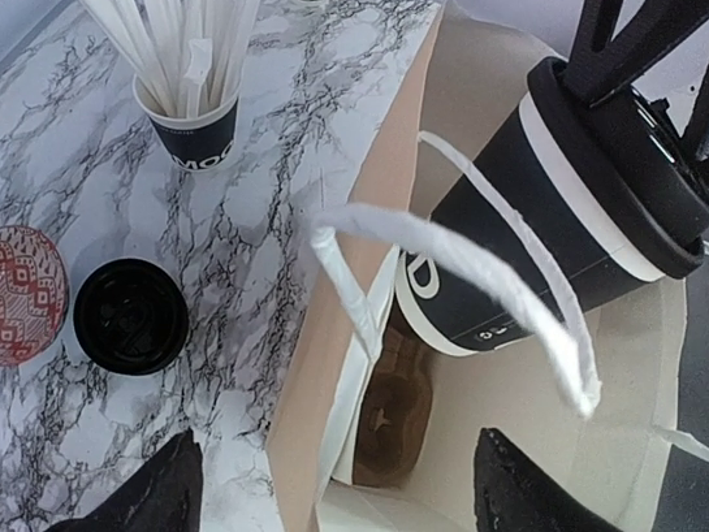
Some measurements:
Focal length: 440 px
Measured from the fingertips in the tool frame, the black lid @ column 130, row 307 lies 6.4 inches to the left, 4.1 inches down and 8.0 inches forward.
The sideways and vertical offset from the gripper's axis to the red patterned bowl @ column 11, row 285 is 11.6 inches to the left and 3.7 inches down.
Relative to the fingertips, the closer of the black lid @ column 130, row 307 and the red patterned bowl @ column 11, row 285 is the black lid.
